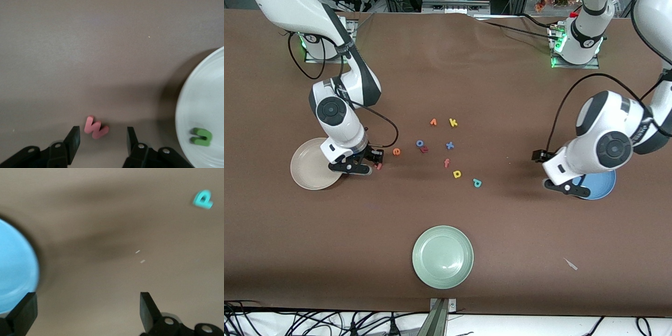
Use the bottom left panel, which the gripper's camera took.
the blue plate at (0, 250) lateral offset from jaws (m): left 0.159
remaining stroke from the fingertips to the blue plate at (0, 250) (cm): 13.1
